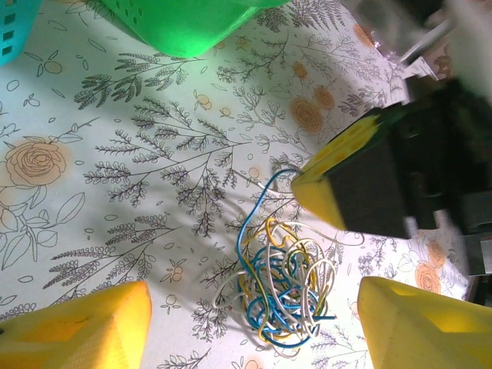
For the tool to point directly at the green basket at x=183, y=28, does it move up or down in the camera picture? Answer in JSON. Answer: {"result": "up"}
In the wrist view, how should the gripper be shifted to sit in line with the floral table cover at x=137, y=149? Give it in centimeters. Answer in JSON. Count left and down as positive. Answer: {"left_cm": 7.4, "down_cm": -0.9}
Straight-line distance, gripper fingertips to the teal basket at x=18, y=13? Give it in centimeters. Answer in JSON. Answer: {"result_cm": 16.1}
Find the distance between the floral table cover and the camera. Give it in centimeters. Answer in JSON. Answer: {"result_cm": 19.2}
Relative to the TCP, is the green basket at x=183, y=28 off to the right? Answer in JSON. Answer: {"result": false}
